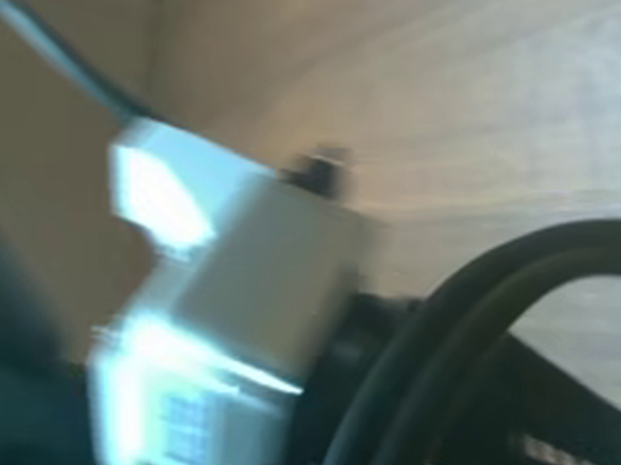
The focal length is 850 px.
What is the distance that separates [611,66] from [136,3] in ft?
2.32

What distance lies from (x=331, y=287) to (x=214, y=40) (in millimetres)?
768

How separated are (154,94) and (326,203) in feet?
2.92

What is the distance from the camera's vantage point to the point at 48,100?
3.141ft

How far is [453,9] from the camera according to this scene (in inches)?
21.72

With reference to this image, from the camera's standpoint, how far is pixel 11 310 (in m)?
0.19

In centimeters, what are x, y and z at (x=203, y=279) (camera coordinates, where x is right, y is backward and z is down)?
(-1.6, -13.0, 0.7)

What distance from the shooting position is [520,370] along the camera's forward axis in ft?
0.61

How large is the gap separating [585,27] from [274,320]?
1.264 ft

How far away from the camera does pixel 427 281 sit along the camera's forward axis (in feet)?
1.85

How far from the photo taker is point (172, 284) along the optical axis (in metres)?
0.13

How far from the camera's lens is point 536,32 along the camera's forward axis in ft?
1.61

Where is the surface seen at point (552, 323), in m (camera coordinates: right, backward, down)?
(0.134, -0.472, 0.050)

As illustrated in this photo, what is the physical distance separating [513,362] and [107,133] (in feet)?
2.84

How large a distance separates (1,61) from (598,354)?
743mm

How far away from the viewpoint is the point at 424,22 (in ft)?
1.90

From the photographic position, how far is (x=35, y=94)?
0.95 m

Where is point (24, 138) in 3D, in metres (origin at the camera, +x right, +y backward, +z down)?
(-0.322, -0.943, -0.106)
